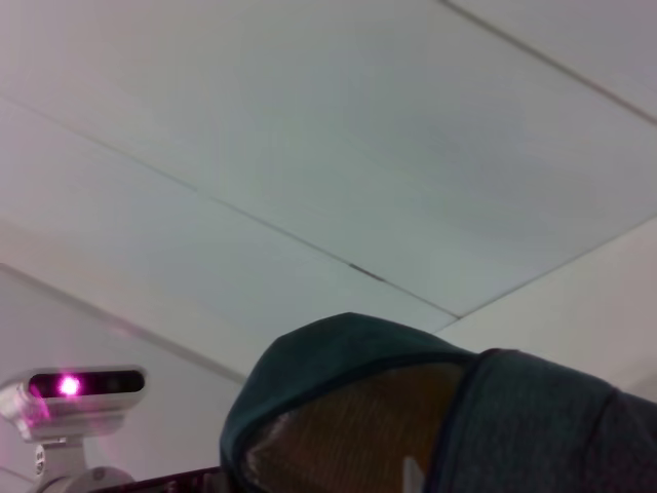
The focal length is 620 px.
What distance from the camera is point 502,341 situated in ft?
1.957

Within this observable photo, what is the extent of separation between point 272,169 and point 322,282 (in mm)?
204

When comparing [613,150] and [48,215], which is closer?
[613,150]

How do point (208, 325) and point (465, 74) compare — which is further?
point (208, 325)

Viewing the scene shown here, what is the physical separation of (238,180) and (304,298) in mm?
234

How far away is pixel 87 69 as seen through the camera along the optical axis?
20.81 inches

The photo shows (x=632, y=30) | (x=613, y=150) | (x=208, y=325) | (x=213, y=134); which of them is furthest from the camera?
(x=208, y=325)

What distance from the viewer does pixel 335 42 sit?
0.424m

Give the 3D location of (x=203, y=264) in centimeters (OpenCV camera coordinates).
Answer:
(-17.1, 2.1, 80.6)

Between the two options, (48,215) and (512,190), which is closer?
(512,190)

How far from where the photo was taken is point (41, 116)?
2.030ft

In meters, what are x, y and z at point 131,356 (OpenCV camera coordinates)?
(-0.417, 0.223, 1.282)

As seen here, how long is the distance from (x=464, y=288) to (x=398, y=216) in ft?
0.417

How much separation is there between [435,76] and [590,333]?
23.0 centimetres

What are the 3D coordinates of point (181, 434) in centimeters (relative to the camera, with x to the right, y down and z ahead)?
(-31.4, 38.0, 127.5)

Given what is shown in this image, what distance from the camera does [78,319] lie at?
4.185 feet

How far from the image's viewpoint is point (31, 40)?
20.42 inches

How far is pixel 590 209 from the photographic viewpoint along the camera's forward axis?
0.491m

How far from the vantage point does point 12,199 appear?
0.835 meters

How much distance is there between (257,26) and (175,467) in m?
1.058

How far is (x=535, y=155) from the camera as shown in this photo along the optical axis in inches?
18.15

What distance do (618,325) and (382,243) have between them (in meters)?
0.236

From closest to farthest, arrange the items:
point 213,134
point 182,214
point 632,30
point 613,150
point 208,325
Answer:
point 632,30 → point 613,150 → point 213,134 → point 182,214 → point 208,325
